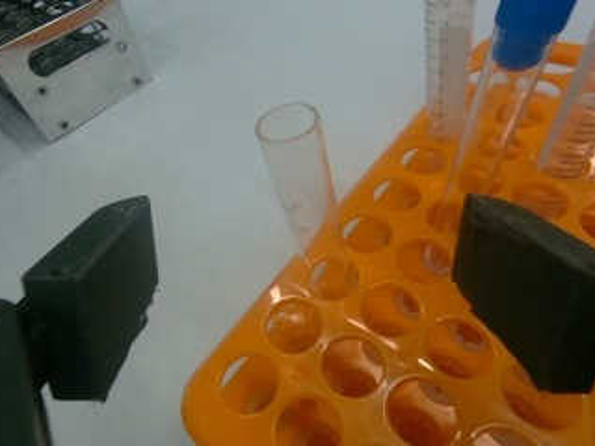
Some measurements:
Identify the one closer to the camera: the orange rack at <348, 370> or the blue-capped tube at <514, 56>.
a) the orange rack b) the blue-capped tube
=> b
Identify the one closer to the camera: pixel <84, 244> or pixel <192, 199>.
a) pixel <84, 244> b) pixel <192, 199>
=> a
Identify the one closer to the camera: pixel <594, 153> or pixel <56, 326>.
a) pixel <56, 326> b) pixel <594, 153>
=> a
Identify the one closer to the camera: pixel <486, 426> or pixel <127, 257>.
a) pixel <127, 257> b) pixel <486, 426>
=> a
